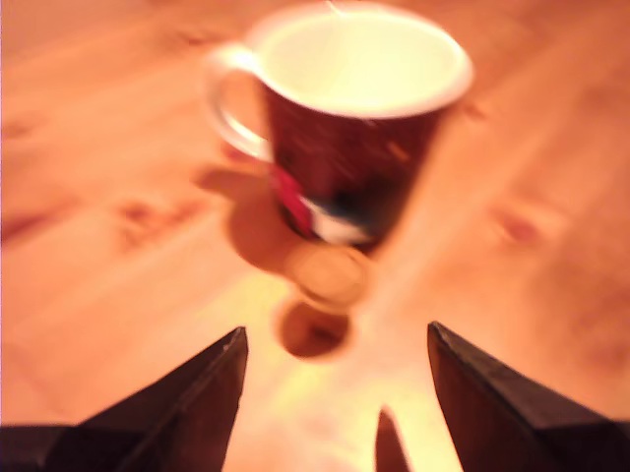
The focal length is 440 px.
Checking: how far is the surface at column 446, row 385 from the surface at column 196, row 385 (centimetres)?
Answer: 5.9 cm.
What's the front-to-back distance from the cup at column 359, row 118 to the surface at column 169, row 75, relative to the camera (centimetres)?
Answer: 16.0 cm.
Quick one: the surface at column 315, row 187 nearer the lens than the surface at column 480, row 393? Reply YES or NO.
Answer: NO.
